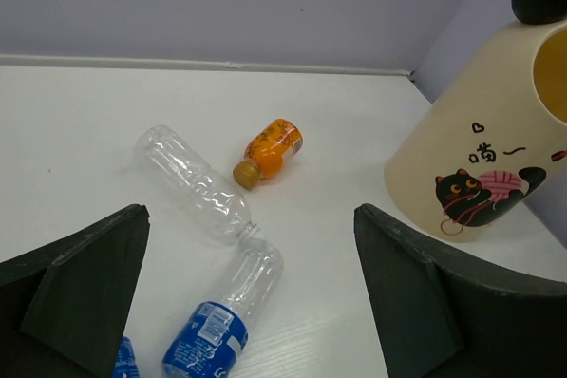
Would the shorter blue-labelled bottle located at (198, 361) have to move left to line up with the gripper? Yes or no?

No

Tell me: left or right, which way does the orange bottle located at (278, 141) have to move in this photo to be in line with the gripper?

Left

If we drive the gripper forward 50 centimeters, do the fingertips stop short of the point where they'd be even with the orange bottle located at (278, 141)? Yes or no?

No

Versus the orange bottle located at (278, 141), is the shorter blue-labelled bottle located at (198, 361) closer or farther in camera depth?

Closer

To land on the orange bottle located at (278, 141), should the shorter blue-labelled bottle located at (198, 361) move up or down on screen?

Up

